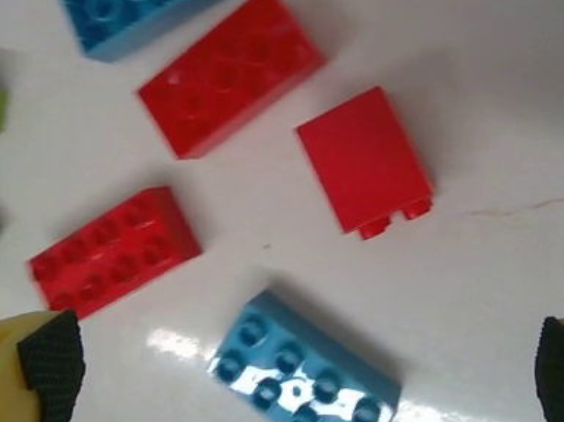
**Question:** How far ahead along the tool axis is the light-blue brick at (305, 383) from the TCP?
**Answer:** 2.8 inches

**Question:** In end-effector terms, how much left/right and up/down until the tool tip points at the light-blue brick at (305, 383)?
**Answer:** 0.0 inches left / 3.7 inches down

